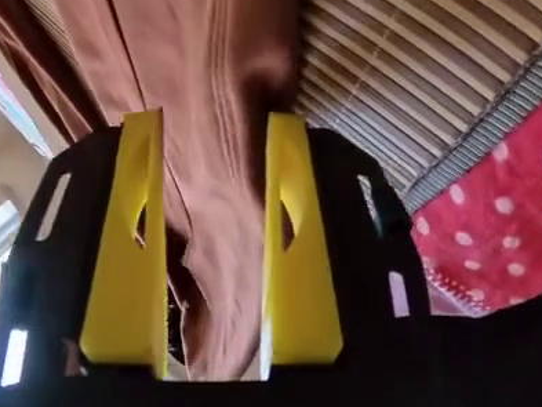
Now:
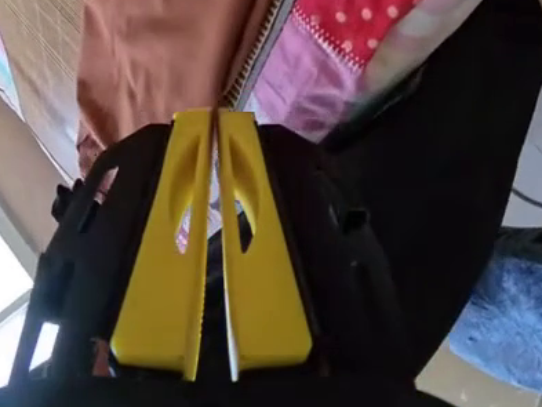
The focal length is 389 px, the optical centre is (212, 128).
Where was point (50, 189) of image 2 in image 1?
hidden
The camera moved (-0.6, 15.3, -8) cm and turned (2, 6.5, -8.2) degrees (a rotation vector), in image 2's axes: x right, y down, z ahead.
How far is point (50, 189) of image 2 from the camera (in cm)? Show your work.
Same point in image 1: hidden, so can't triangulate
Depth by eye ≈ 173.6 cm
